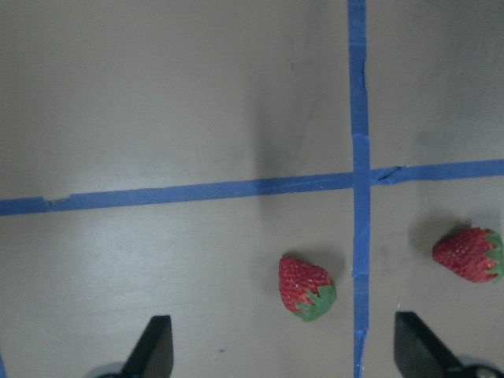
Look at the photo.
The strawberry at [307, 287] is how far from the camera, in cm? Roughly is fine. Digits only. 20
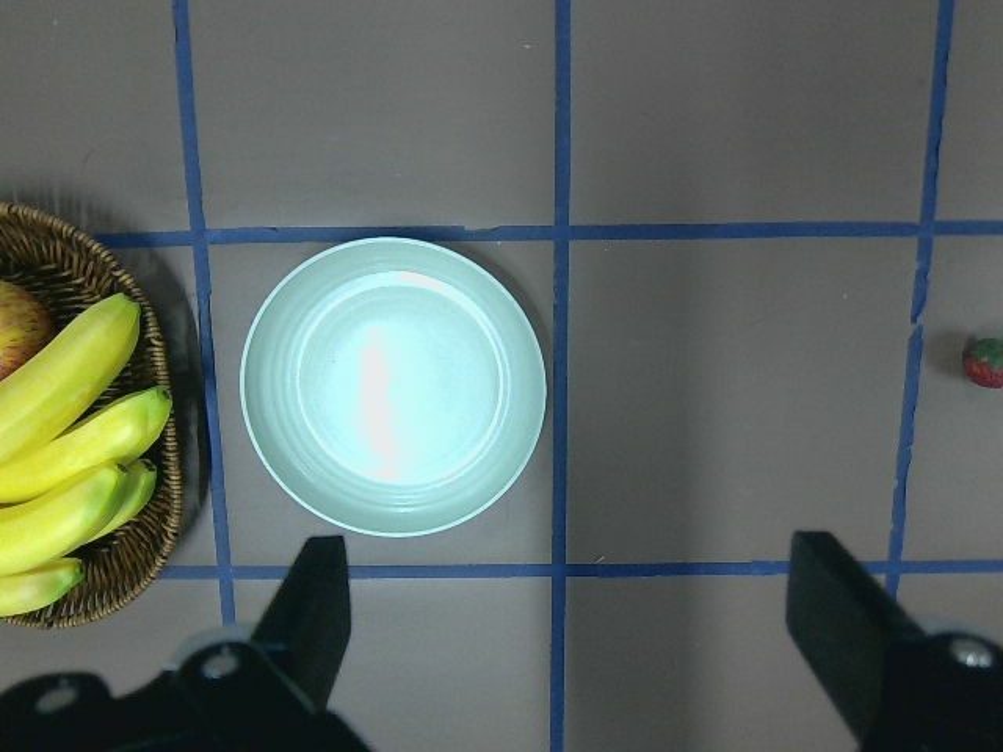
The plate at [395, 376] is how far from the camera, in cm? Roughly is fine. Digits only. 49
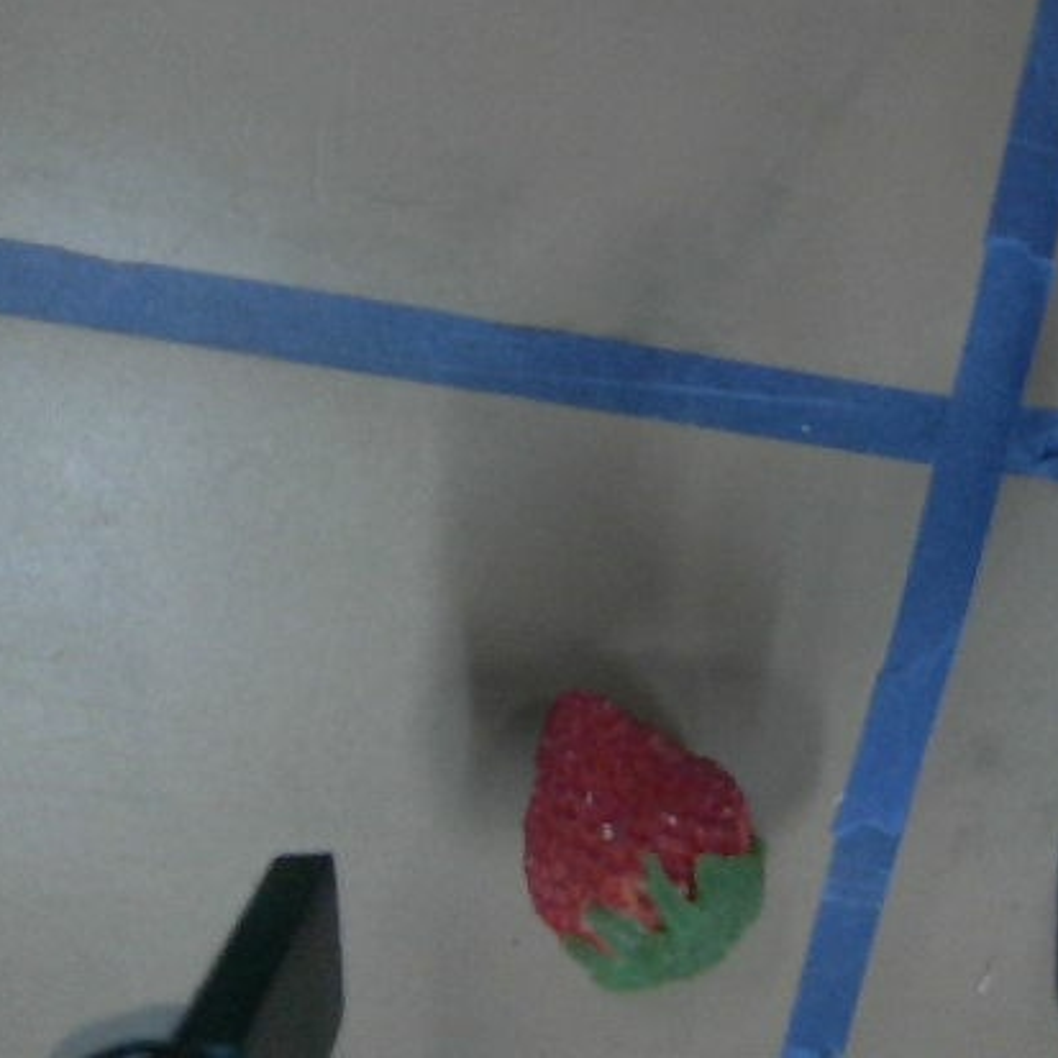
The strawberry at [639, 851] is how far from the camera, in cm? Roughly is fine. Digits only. 15
